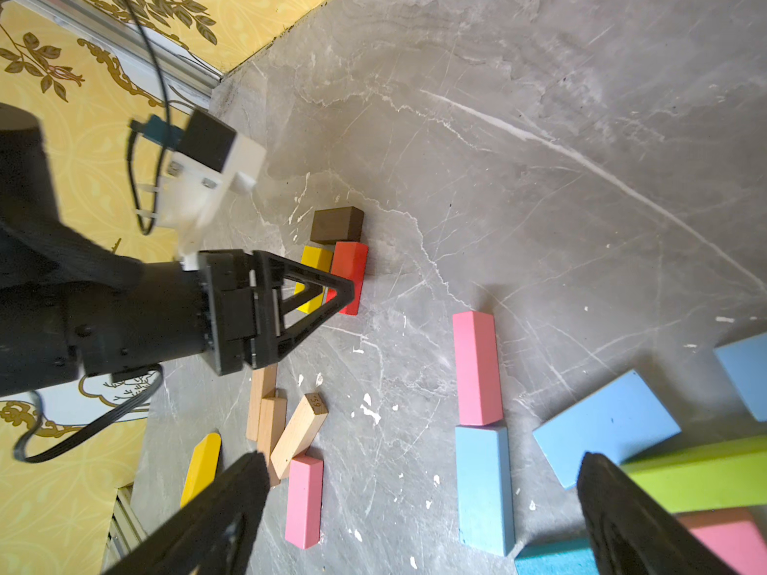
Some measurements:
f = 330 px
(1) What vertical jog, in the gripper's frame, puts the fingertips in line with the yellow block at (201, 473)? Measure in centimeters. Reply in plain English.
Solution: In the gripper frame, the vertical correction needed to align with the yellow block at (201, 473) is 26.3 centimeters down.
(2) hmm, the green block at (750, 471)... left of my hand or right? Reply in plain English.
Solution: With the gripper as reference, the green block at (750, 471) sits to the right.
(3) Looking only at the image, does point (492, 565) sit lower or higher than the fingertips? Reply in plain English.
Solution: Point (492, 565) is lower in the image.
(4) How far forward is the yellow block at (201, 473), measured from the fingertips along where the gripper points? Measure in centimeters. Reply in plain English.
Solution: The approach-axis offset between the TCP and the yellow block at (201, 473) is 18.2 centimeters.
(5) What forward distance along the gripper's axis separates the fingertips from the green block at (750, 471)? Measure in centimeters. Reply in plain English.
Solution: Along the tool axis, the green block at (750, 471) sits beyond the tool tip by 1.7 centimeters.
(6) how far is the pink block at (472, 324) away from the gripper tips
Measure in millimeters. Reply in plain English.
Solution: The gap from the gripper tips to the pink block at (472, 324) is around 110 millimeters.
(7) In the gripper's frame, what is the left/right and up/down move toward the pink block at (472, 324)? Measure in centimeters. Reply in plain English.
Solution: To line the gripper up with the pink block at (472, 324) in its own frame, it should move 3.3 centimeters right and 2.1 centimeters down.
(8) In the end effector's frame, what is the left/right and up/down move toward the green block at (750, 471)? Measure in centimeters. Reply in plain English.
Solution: The sideways and vertical offset from the gripper's axis to the green block at (750, 471) is 12.1 centimeters right and 2.3 centimeters down.
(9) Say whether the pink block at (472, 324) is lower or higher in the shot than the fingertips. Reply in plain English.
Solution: The pink block at (472, 324) is higher in the shot.
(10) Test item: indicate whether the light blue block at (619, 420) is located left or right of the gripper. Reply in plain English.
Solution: Aligning the TCP with the light blue block at (619, 420) requires a shift to the right.
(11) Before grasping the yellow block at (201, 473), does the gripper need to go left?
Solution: Yep
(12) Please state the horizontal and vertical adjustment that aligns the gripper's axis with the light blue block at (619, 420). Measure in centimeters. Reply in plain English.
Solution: In gripper coordinates, pointing the fingers straight at the light blue block at (619, 420) calls for a shift of 9.5 centimeters right and 3.7 centimeters down.
